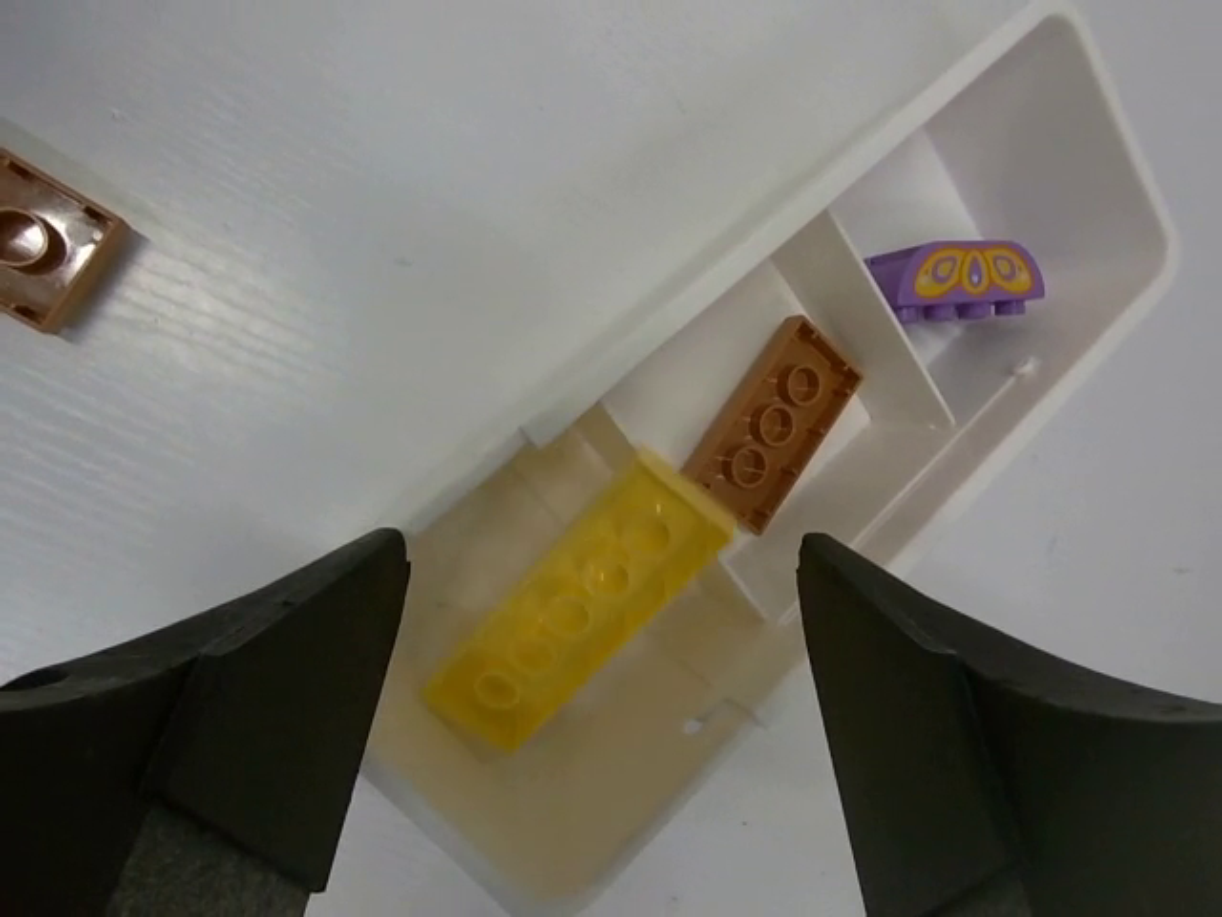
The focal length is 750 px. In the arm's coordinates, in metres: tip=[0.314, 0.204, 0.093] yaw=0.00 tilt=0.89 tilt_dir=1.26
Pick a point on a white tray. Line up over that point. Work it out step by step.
White tray: at (1100, 134)
Where the gripper would land: (518, 509)
Gap right in the picture ≈ 0.169 m
Gap up in the picture ≈ 0.113 m
Picture right, in the arm's axes = (cos(yaw), sin(yaw)) = (cos(0.00), sin(0.00)) = (1.000, 0.000)
Picture up, in the arm's axes = (-sin(yaw), cos(yaw)) = (0.000, 1.000)
Move = gap right × picture right + gap up × picture up = 0.169 × (1.000, 0.000) + 0.113 × (0.000, 1.000) = (0.169, 0.113) m
Goal = tip + move = (0.314, 0.204) + (0.169, 0.113) = (0.483, 0.317) m
Distance to move = √(0.169² + 0.113²) = 0.203 m
Already lined up (within 0.02 m)? 0.203 ≥ 0.02, so no
